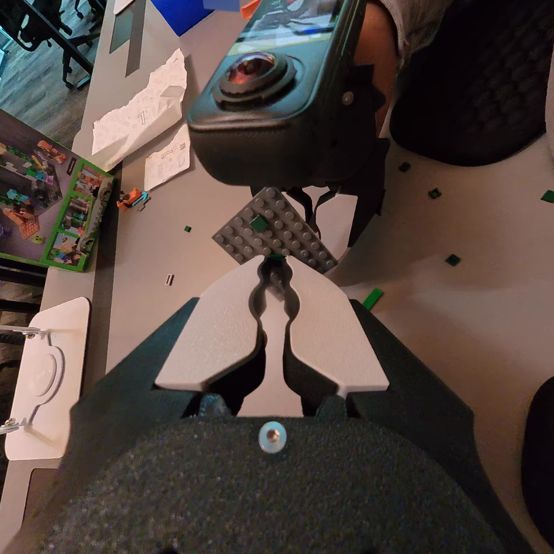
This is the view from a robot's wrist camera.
Operator: is the surface at (x=158, y=87) further away than 300 millimeters from cam
Robot: Yes
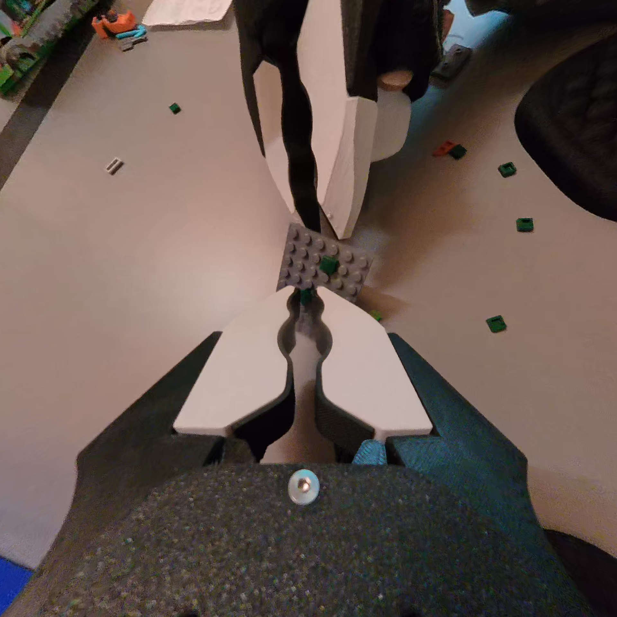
Operator: is the surface at (x=360, y=369) further away than 50 millimeters from cam
Robot: Yes
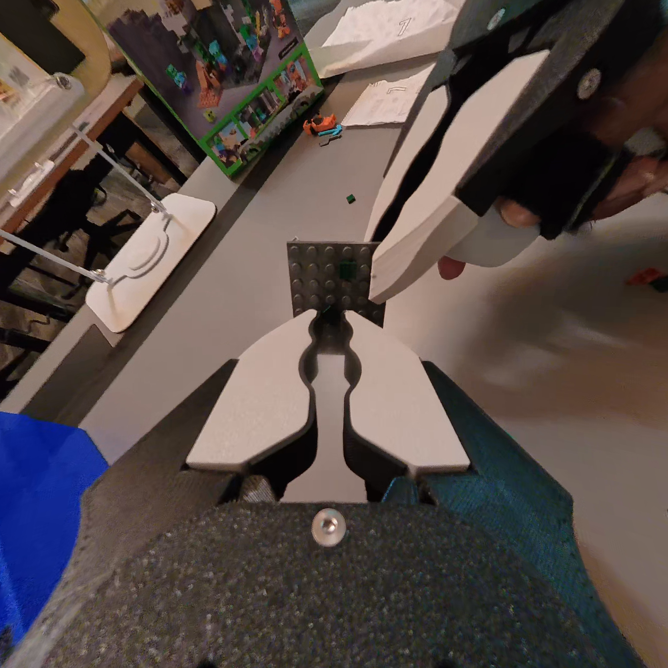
Operator: is the surface at (x=194, y=347) further away than 740 millimeters from cam
Robot: No
